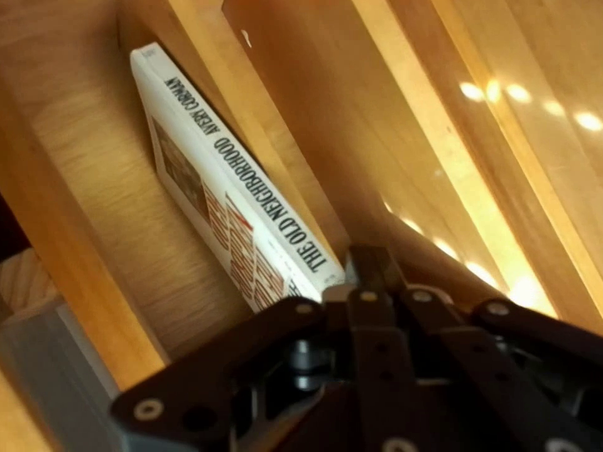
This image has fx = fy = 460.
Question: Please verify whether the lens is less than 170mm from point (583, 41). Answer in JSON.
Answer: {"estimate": false}

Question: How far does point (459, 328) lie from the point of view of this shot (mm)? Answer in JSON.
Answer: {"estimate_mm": 108}

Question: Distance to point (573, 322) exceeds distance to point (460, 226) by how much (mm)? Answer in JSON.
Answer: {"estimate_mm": 173}

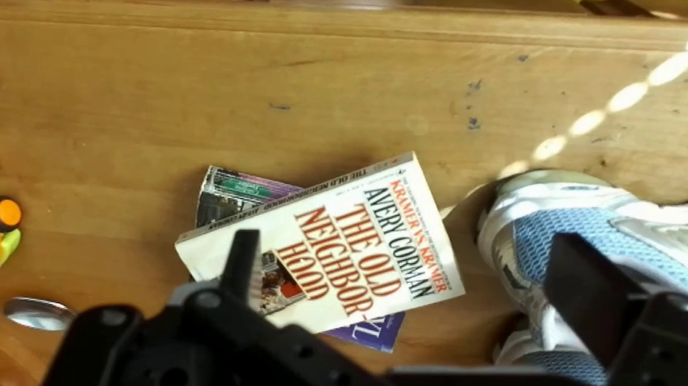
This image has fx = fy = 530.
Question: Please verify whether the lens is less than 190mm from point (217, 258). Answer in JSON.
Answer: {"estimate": false}

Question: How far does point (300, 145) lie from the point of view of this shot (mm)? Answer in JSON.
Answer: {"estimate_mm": 376}

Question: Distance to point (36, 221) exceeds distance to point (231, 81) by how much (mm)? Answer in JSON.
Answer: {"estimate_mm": 68}

